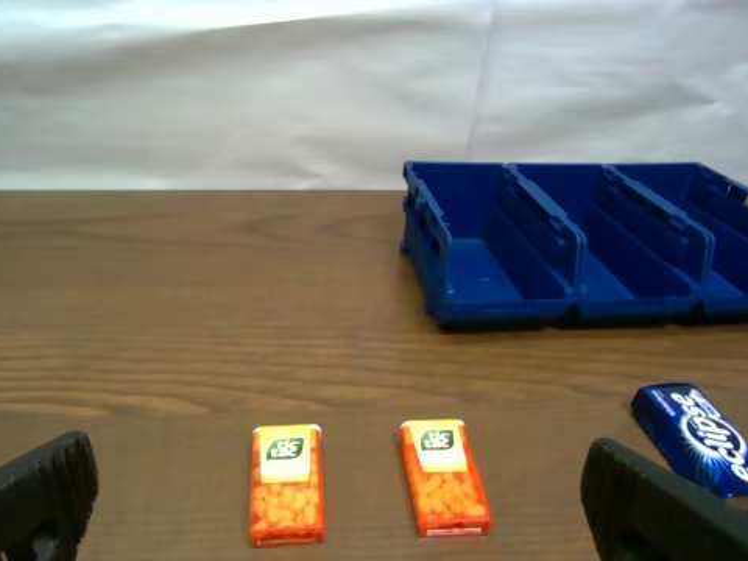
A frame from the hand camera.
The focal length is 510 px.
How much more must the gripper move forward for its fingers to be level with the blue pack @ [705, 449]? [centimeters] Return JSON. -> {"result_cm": 14.5}
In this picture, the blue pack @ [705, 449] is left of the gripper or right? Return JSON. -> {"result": "right"}
